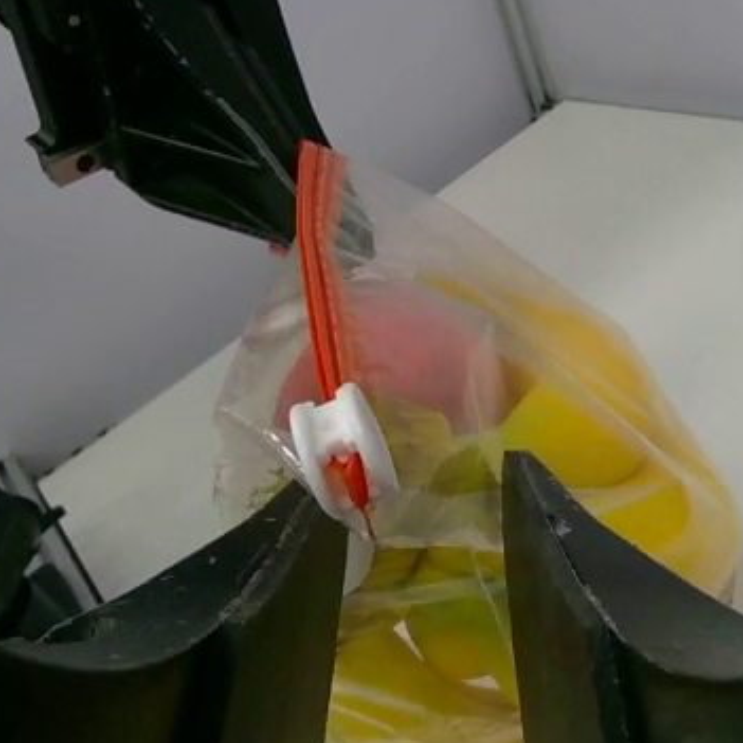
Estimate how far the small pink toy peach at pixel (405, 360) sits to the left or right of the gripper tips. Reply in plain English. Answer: 0.4 centimeters to the left or so.
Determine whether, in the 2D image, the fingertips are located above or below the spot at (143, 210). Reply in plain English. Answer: In the 2D image, the fingertips are below the spot at (143, 210).
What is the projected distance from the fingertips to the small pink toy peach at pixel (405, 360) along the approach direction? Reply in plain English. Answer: Around 2.7 centimeters forward.
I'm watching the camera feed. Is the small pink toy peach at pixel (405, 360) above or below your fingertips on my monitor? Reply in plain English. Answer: The small pink toy peach at pixel (405, 360) appears above the fingertips in the 2D image.
